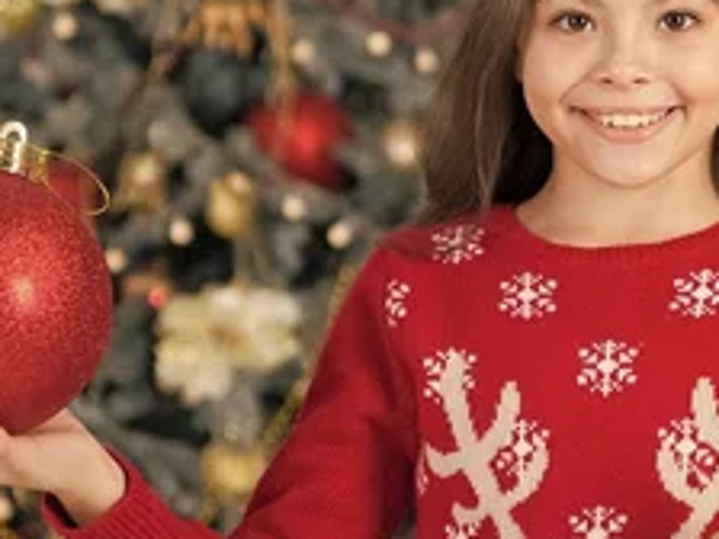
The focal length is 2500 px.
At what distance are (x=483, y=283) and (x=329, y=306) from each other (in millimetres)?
2110

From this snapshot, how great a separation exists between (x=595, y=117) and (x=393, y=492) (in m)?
0.36

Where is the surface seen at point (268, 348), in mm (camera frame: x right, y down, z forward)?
(-142, 123, 3933)

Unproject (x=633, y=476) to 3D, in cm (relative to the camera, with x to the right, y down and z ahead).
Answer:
(21, 16, 189)

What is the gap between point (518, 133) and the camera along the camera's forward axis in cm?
209

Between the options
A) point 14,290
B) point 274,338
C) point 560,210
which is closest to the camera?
point 14,290

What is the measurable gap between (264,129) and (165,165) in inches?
6.7

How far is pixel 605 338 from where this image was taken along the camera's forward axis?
193 cm

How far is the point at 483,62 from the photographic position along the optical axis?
2027 millimetres

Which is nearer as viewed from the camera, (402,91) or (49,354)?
(49,354)

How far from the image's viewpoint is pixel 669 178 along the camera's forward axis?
199cm

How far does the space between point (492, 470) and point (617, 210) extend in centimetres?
24

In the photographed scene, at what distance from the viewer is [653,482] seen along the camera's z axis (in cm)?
189

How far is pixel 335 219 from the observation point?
409 cm

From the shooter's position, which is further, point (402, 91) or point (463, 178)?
point (402, 91)

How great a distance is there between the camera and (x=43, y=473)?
69.4 inches

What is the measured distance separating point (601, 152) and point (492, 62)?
0.49ft

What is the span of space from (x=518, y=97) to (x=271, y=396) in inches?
80.6

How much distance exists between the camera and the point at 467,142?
2.08 m

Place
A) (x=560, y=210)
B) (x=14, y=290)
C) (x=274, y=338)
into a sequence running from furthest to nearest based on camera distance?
(x=274, y=338), (x=560, y=210), (x=14, y=290)

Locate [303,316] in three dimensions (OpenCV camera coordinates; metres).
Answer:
(-0.09, 0.08, 4.09)

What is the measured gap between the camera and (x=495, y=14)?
2.00 metres
